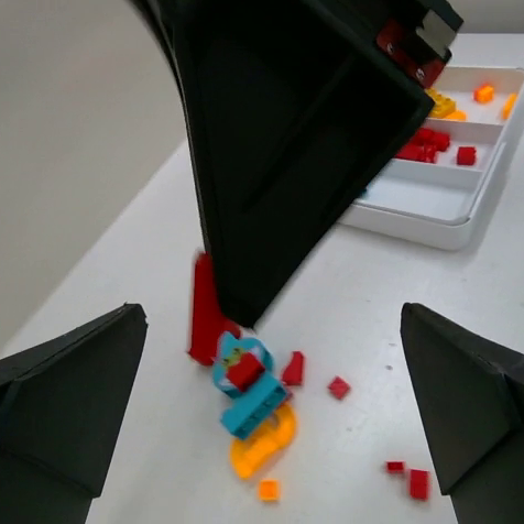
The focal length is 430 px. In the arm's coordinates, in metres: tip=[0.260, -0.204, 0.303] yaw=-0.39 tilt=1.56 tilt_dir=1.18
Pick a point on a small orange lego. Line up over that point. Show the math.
Small orange lego: pixel (269, 490)
Going straight down, the gripper lands at: (269, 312)
Error right in the image ≈ -0.108 m
Error up in the image ≈ 0.001 m
Image right, in the arm's axes = (cos(yaw), sin(yaw)) = (cos(-0.39), sin(-0.39)) = (0.925, -0.380)
Image up, in the arm's axes = (-sin(yaw), cos(yaw)) = (0.380, 0.925)
Move = error right × image right + error up × image up = -0.108 × (0.925, -0.380) + 0.001 × (0.380, 0.925) = (-0.100, 0.042) m
Target = tip + move = (0.260, -0.204) + (-0.100, 0.042) = (0.160, -0.162) m
Length of the move = √((-0.100)² + 0.042²) = 0.108 m
Lined up to begin with (within 0.02 m)? 0.108 ≥ 0.02, so no
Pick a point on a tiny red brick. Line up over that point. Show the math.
Tiny red brick: pixel (418, 482)
Going straight down, the gripper lands at: (269, 312)
Error right in the image ≈ 0.021 m
Error up in the image ≈ -0.002 m
Image right, in the arm's axes = (cos(yaw), sin(yaw)) = (cos(-0.39), sin(-0.39)) = (0.925, -0.380)
Image up, in the arm's axes = (-sin(yaw), cos(yaw)) = (0.380, 0.925)
Move = error right × image right + error up × image up = 0.021 × (0.925, -0.380) + (-0.002) × (0.380, 0.925) = (0.019, -0.010) m
Target = tip + move = (0.260, -0.204) + (0.019, -0.010) = (0.279, -0.214) m
Length of the move = √(0.019² + (-0.010)²) = 0.021 m
Lined up to begin with (within 0.02 m)? 0.021 ≥ 0.02, so no
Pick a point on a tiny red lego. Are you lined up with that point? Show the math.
Tiny red lego: pixel (294, 372)
Going straight down, the gripper lands at: (269, 312)
Error right in the image ≈ -0.079 m, after correcting for the viewing angle (in raw pixels, the point is right of the landing spot)
Error up in the image ≈ 0.106 m, after correcting for the viewing angle (in raw pixels, the point is below the landing spot)
Image right, in the arm's axes = (cos(yaw), sin(yaw)) = (cos(-0.39), sin(-0.39)) = (0.925, -0.380)
Image up, in the arm's axes = (-sin(yaw), cos(yaw)) = (0.380, 0.925)
Move = error right × image right + error up × image up = -0.079 × (0.925, -0.380) + 0.106 × (0.380, 0.925) = (-0.033, 0.128) m
Target = tip + move = (0.260, -0.204) + (-0.033, 0.128) = (0.227, -0.076) m
Length of the move = √((-0.033)² + 0.128²) = 0.132 m
Lined up (within 0.02 m)? 0.132 ≥ 0.02, so no
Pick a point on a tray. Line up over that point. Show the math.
Tray: pixel (426, 204)
Going straight down, the gripper lands at: (269, 312)
Error right in the image ≈ 0.089 m
Error up in the image ≈ 0.294 m
Image right, in the arm's axes = (cos(yaw), sin(yaw)) = (cos(-0.39), sin(-0.39)) = (0.925, -0.380)
Image up, in the arm's axes = (-sin(yaw), cos(yaw)) = (0.380, 0.925)
Move = error right × image right + error up × image up = 0.089 × (0.925, -0.380) + 0.294 × (0.380, 0.925) = (0.194, 0.238) m
Target = tip + move = (0.260, -0.204) + (0.194, 0.238) = (0.454, 0.034) m
Length of the move = √(0.194² + 0.238²) = 0.307 m
Lined up to begin with (within 0.02 m)? 0.307 ≥ 0.02, so no
